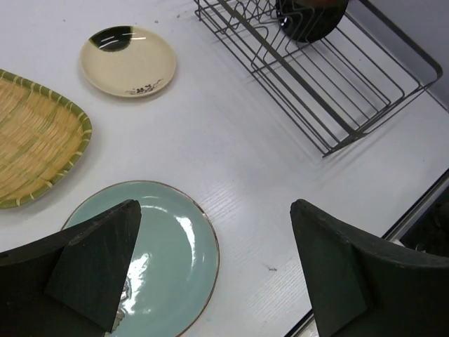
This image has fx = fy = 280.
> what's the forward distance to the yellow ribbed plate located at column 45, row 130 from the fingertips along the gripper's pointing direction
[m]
About 0.204 m.
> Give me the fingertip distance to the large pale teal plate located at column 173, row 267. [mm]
About 234 mm.
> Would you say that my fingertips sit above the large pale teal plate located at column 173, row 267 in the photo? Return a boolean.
True.
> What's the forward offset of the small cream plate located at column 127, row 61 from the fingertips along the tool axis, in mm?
About 358 mm.
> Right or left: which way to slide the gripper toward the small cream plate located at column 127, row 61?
Left.
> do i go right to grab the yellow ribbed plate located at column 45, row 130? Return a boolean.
False
